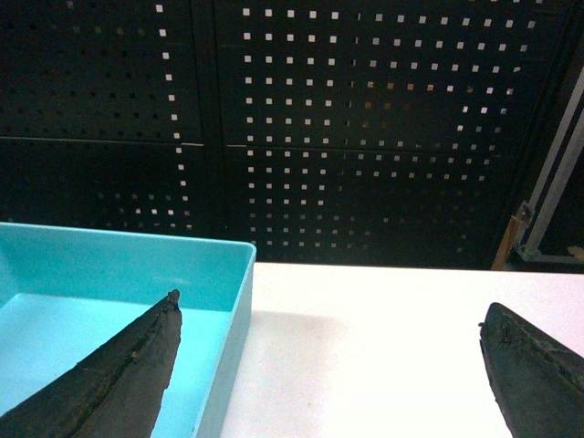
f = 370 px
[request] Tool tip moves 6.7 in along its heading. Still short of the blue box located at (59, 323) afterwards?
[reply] yes
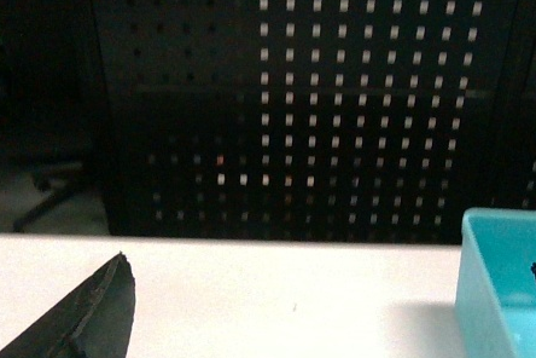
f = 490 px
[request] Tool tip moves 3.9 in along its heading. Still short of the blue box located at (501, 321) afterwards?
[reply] yes
